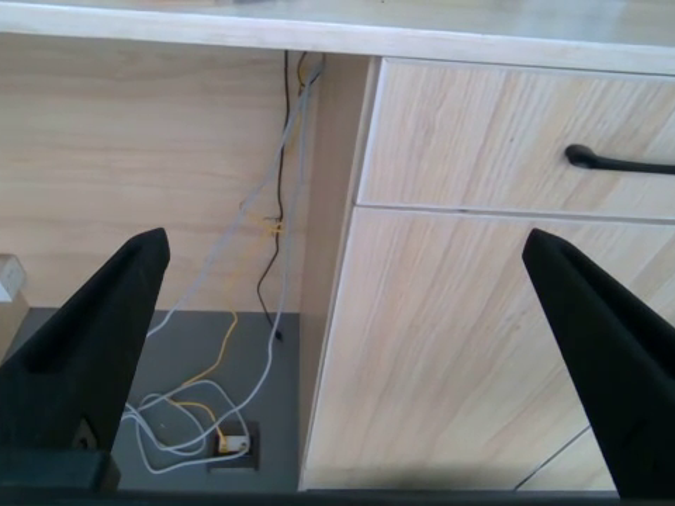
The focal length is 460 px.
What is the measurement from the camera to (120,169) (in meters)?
0.966

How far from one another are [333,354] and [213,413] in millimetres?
602

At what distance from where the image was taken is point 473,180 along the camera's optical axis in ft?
1.288

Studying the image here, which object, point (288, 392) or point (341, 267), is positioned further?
point (288, 392)

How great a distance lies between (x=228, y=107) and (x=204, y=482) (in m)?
0.788

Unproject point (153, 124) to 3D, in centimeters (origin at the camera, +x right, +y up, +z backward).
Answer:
(-34.5, 24.1, -90.0)

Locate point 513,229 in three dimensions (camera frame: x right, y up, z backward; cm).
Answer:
(15.8, 1.9, -43.5)

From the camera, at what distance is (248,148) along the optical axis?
0.940m

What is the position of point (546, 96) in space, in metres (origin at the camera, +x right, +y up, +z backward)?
(0.145, 0.108, -0.343)

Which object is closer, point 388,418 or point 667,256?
point 667,256

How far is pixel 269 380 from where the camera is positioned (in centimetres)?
118.6

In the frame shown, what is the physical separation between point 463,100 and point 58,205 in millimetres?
978

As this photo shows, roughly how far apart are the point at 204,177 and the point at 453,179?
70.8cm

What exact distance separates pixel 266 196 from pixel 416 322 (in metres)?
0.576

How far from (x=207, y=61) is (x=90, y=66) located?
204 mm

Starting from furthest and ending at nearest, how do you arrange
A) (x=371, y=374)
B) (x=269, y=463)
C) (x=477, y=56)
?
(x=269, y=463) → (x=371, y=374) → (x=477, y=56)

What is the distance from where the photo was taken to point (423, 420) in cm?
72.5

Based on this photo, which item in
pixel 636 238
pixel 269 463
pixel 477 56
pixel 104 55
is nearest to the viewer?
pixel 477 56

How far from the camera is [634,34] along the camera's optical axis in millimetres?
332

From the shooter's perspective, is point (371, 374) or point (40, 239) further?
point (40, 239)

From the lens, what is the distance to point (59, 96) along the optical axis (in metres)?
0.853

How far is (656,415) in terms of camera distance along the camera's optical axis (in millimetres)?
85

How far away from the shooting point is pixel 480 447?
0.806m
